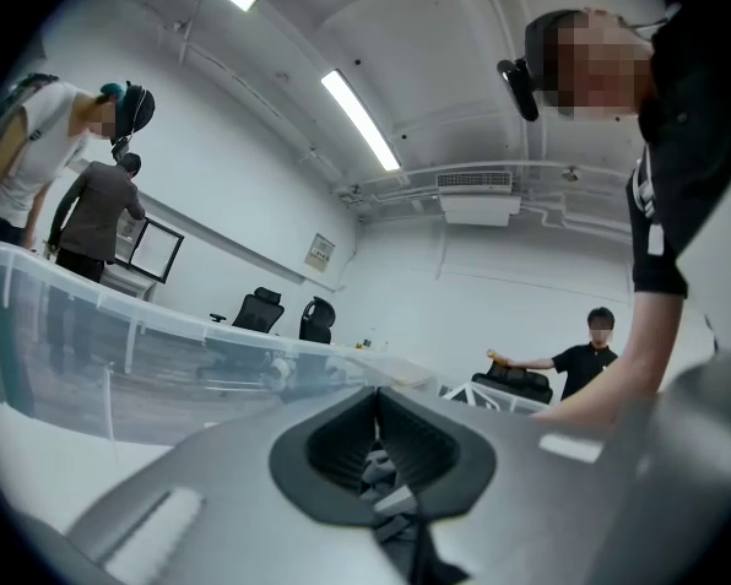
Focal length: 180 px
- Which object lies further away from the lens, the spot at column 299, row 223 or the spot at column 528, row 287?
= spot at column 299, row 223
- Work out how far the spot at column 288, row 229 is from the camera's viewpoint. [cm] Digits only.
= 260
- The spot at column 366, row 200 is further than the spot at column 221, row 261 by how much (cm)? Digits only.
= 97
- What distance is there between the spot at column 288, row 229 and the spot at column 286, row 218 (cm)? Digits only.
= 17
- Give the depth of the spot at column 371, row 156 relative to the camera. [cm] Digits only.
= 236
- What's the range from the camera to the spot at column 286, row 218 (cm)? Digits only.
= 253
